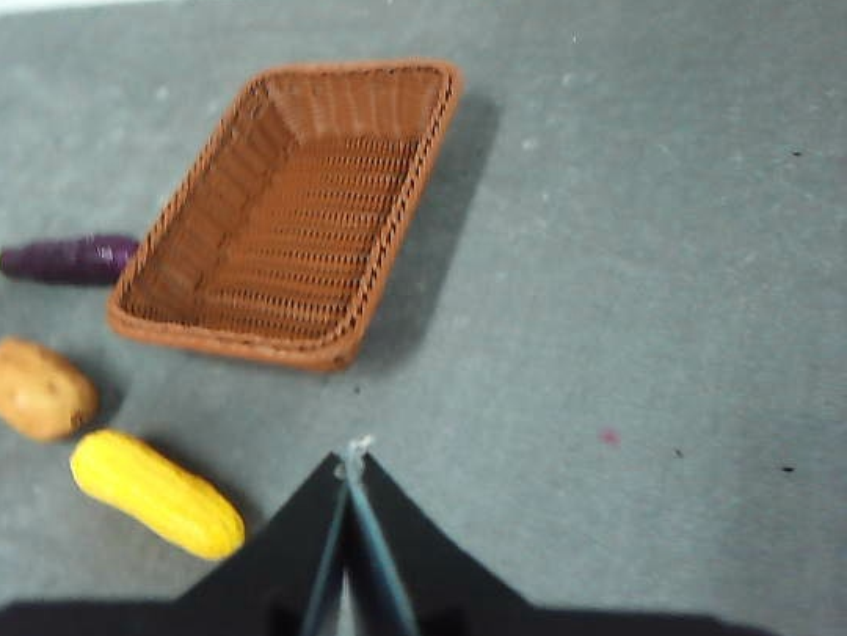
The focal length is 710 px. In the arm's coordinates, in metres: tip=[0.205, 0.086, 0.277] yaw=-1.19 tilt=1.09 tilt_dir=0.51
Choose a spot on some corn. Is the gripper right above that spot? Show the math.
Corn: pixel (154, 495)
Going straight down, the gripper lands: below the image
Offset right in the image ~ -0.172 m
Offset up in the image ~ 0.126 m
Image right, in the arm's axes = (cos(yaw), sin(yaw)) = (cos(-1.19), sin(-1.19)) = (0.372, -0.928)
Image up, in the arm's axes = (-sin(yaw), cos(yaw)) = (0.928, 0.372)
Move = offset right * image right + offset up * image up = -0.172 * (0.372, -0.928) + 0.126 * (0.928, 0.372) = (0.053, 0.206) m
New position = tip + move = (0.205, 0.086) + (0.053, 0.206) = (0.258, 0.292) m
Distance to move = sqrt(0.053**2 + 0.206**2) = 0.213 m
Lined up (within 0.02 m)? 0.213 >= 0.02, so no
